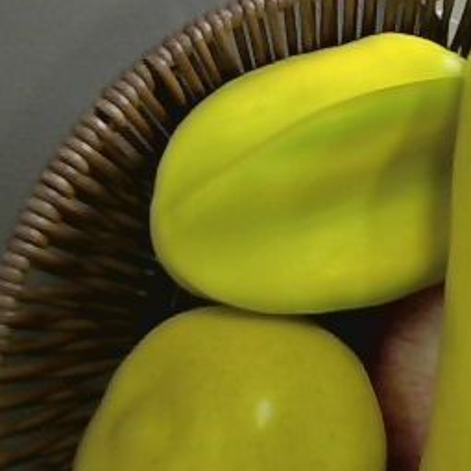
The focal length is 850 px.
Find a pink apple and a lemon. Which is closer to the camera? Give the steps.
Pink apple: at (403, 366), depth ≈ 21.1 cm
Lemon: at (231, 458), depth ≈ 17.8 cm
Depths: 17.8 < 21.1
Closer to the camera: lemon
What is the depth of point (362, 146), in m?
0.196
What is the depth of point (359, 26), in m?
0.242
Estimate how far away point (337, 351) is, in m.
0.200
